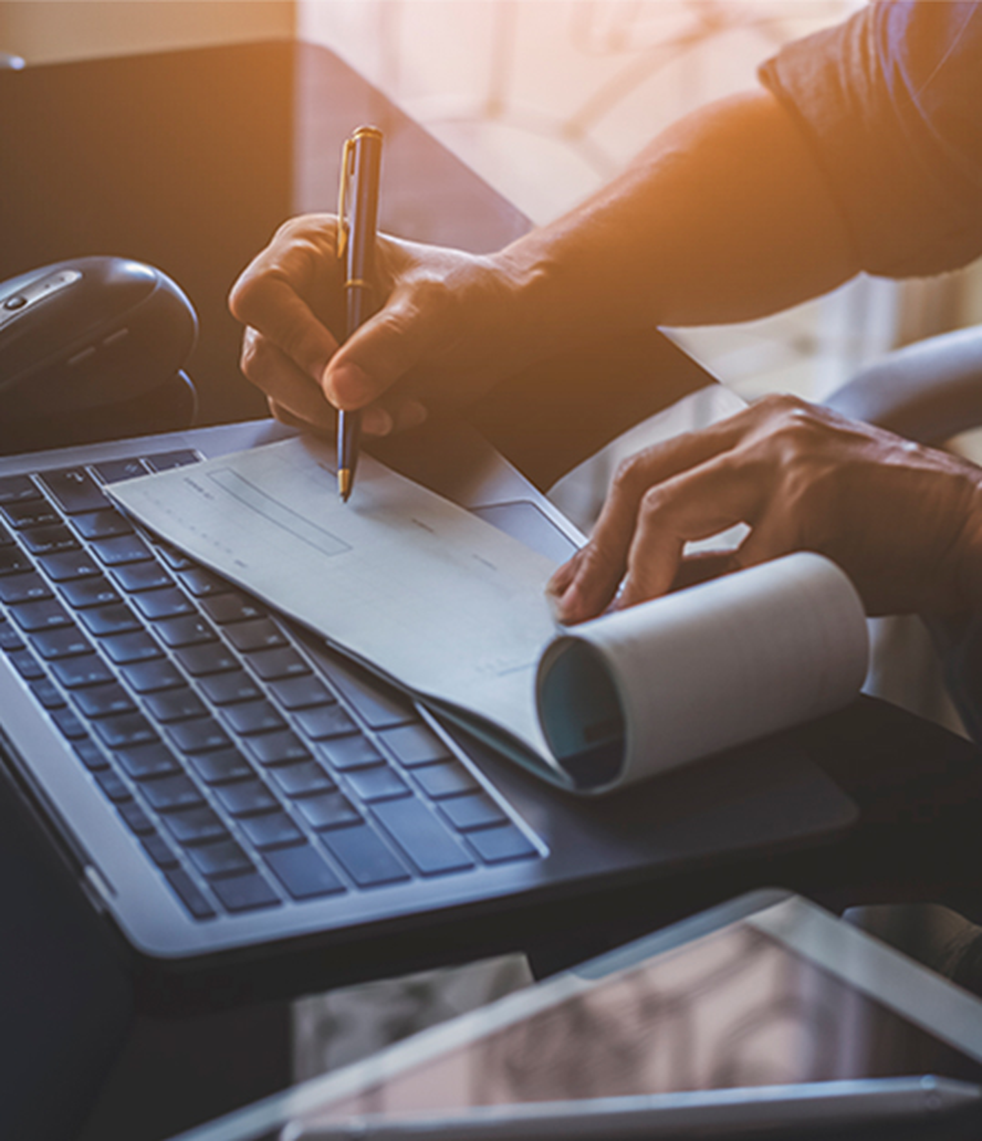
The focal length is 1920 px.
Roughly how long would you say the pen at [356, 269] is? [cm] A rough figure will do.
Best guess, 14cm.
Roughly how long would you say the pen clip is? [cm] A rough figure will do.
Best guess, 4cm.
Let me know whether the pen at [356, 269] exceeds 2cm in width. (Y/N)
N
